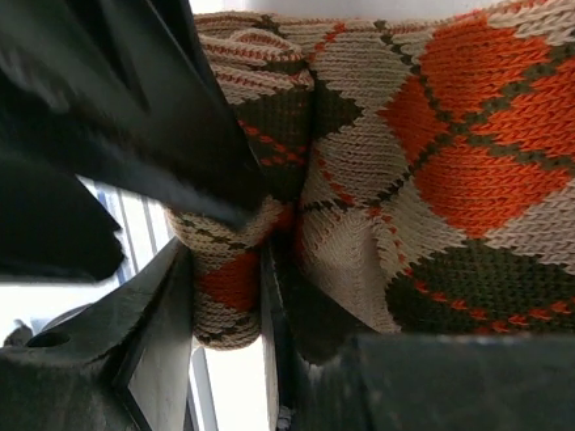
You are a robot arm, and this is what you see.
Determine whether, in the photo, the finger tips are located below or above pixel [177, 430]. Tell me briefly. The finger tips appear above pixel [177, 430] in the photo.
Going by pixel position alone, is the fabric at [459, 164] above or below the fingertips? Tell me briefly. The fabric at [459, 164] appears above the fingertips in the picture.
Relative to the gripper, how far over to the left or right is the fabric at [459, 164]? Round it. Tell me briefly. 4 centimeters right, approximately.
